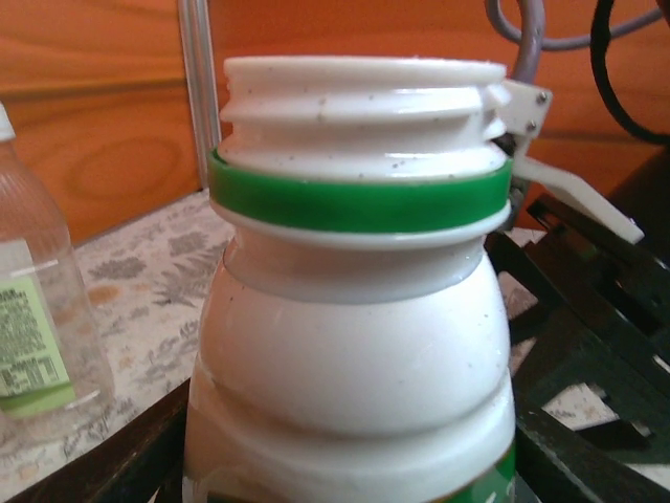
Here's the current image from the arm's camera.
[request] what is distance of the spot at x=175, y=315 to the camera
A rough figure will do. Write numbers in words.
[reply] Thirty-eight centimetres
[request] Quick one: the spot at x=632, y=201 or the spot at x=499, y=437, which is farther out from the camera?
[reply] The spot at x=632, y=201
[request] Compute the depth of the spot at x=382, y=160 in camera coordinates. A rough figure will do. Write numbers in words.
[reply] Five centimetres
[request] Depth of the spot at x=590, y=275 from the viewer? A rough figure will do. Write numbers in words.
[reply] Fourteen centimetres
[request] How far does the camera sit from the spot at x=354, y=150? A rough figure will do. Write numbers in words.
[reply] Five centimetres
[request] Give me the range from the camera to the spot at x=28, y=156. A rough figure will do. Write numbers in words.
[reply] Forty-nine centimetres
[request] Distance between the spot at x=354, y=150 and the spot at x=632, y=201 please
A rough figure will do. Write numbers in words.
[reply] Fifteen centimetres
